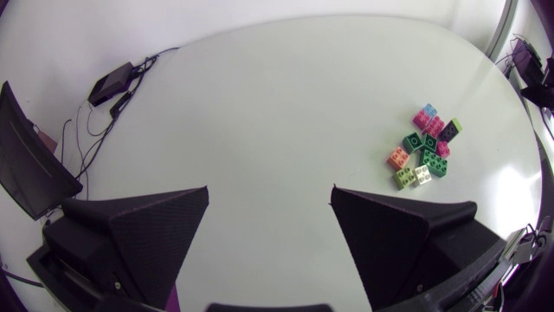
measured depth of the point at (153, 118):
46.7 cm.
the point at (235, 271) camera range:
26.8 cm.
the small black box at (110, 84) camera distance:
53.8 cm.
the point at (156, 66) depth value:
60.1 cm.
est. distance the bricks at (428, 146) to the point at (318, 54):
34.9 cm.
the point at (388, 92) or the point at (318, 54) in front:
The point at (388, 92).
